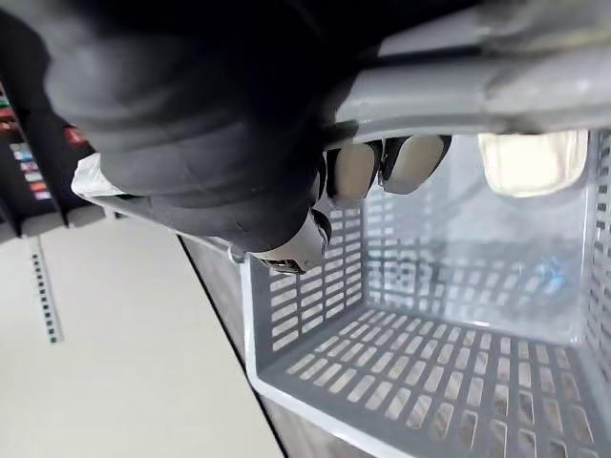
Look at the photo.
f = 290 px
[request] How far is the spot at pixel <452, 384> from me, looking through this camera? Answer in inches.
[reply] 9.3 in
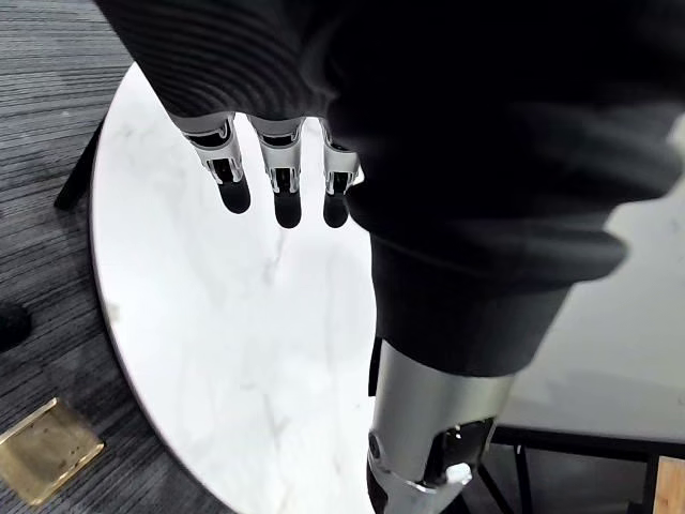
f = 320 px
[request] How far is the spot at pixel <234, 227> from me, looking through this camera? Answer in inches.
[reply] 13.0 in
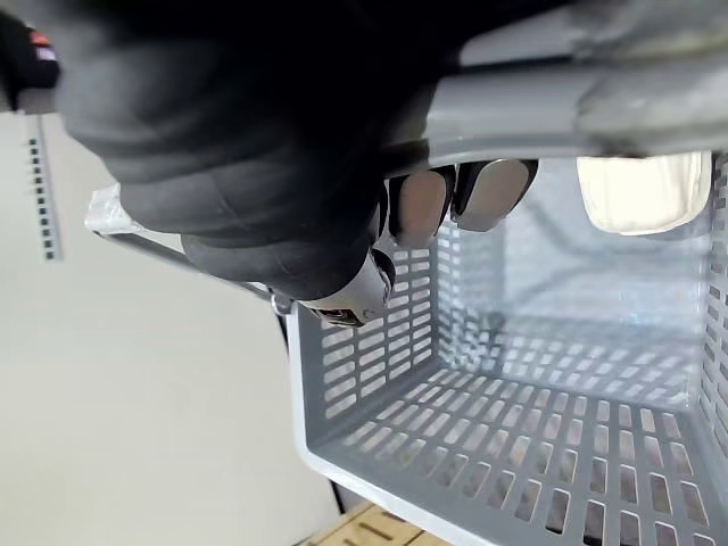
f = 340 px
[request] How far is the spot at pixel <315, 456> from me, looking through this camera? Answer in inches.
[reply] 10.5 in
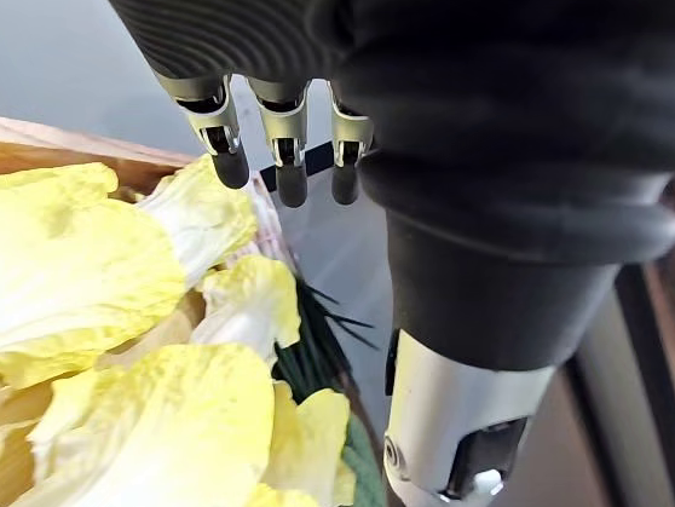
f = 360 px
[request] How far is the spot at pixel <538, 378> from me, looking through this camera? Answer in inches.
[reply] 2.5 in
